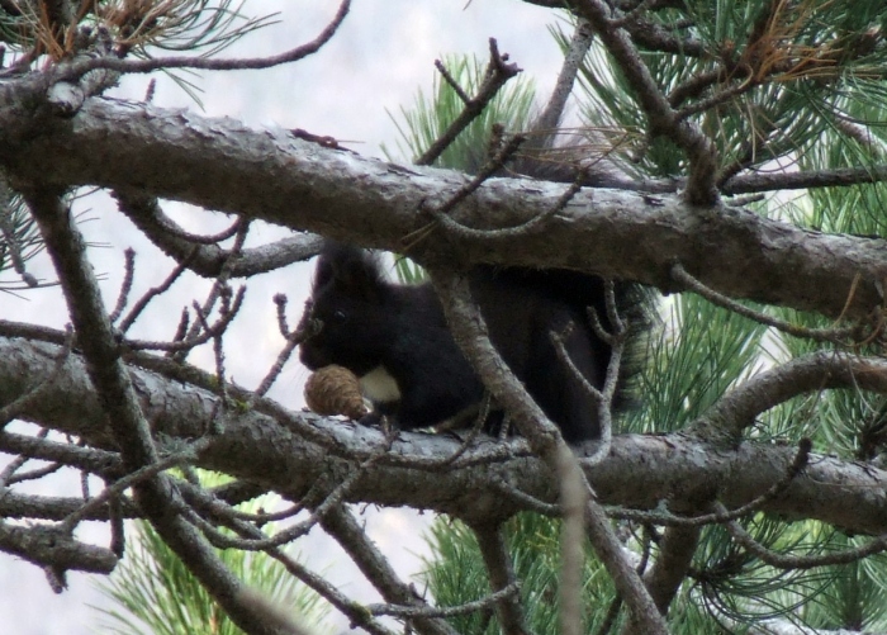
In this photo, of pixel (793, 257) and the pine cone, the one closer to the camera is pixel (793, 257).
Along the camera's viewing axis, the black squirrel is 124.4 centimetres out.
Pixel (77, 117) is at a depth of 83.8 centimetres.
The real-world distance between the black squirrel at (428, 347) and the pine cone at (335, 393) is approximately 11.7 centimetres.
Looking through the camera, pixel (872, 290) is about 91.1 centimetres away.
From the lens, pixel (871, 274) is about 90.9 centimetres away.
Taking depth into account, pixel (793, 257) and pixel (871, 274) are 4.4 centimetres apart.
